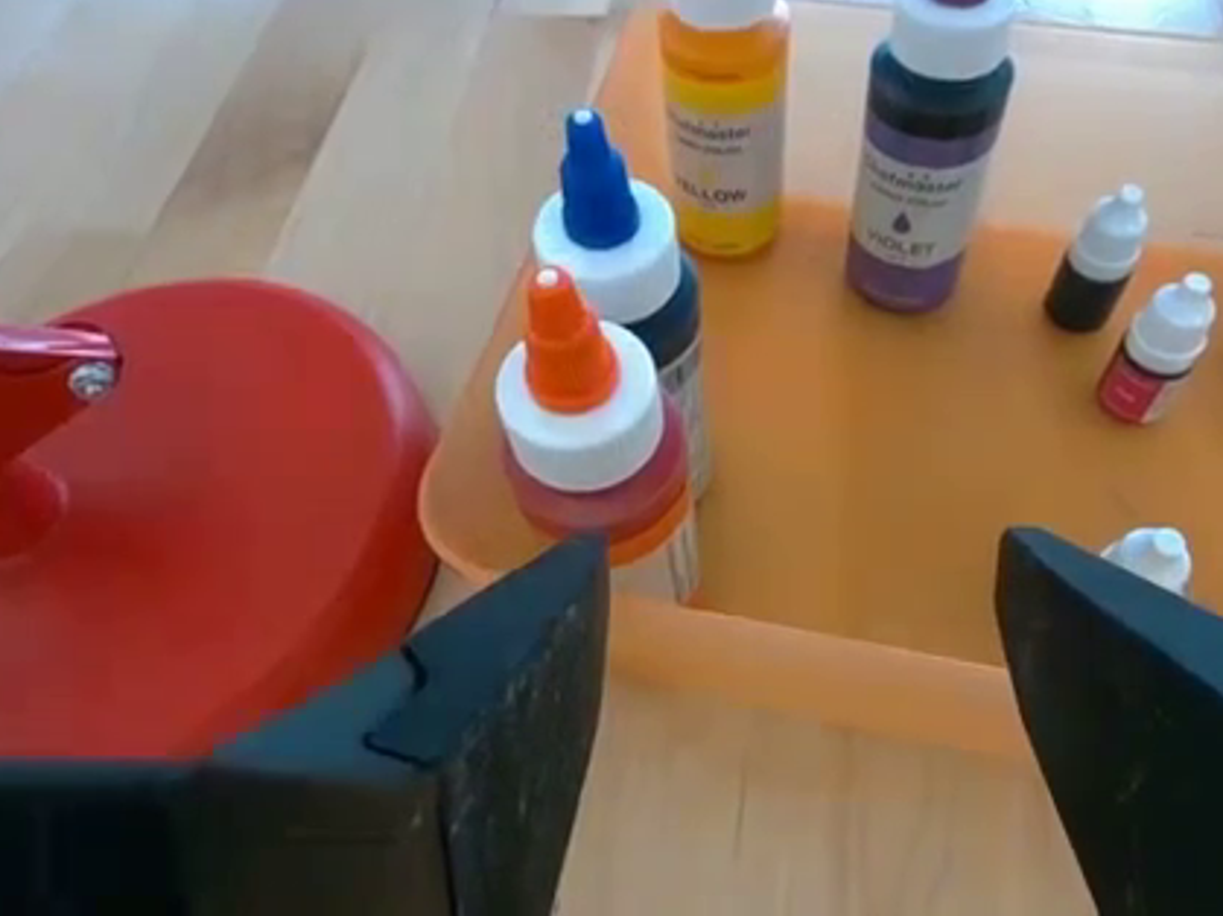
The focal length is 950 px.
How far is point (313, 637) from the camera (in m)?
0.211
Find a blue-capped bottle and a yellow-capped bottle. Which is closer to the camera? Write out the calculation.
Blue-capped bottle: pixel (608, 252), depth: about 17.4 cm
Yellow-capped bottle: pixel (716, 74), depth: about 24.2 cm
Comparison: 17.4 < 24.2
Closer to the camera: blue-capped bottle
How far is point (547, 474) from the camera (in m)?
0.160
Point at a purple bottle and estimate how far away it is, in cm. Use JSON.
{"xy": [929, 115], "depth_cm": 22.8}
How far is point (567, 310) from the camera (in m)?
0.143
